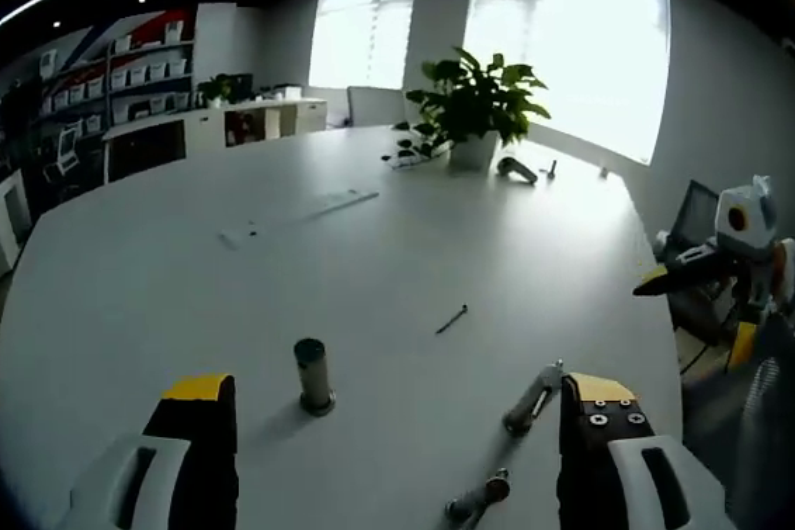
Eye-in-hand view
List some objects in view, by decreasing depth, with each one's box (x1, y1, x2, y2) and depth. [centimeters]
white storage bin: [174, 91, 191, 110], 337.8 cm
white storage bin: [169, 59, 187, 77], 304.5 cm
green potted plant: [198, 73, 232, 108], 230.4 cm
green potted plant: [395, 46, 551, 170], 72.5 cm

